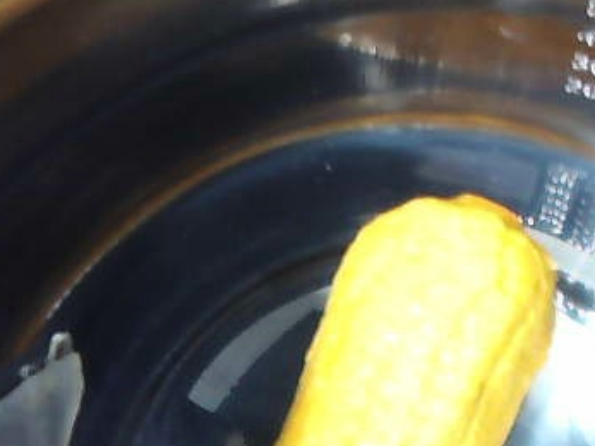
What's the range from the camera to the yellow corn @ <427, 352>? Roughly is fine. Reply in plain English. It's about 13 cm away.
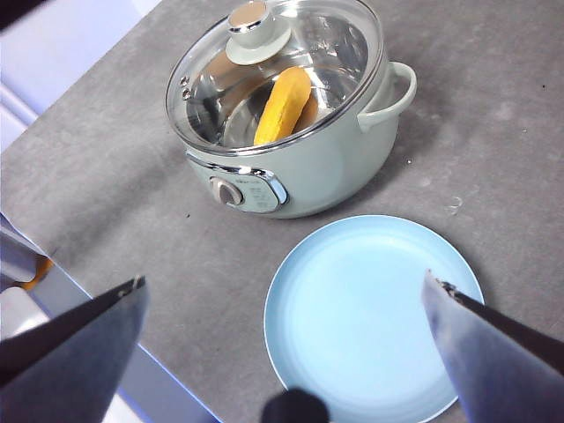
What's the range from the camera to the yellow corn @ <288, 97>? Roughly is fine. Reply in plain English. It's about 46 cm away.
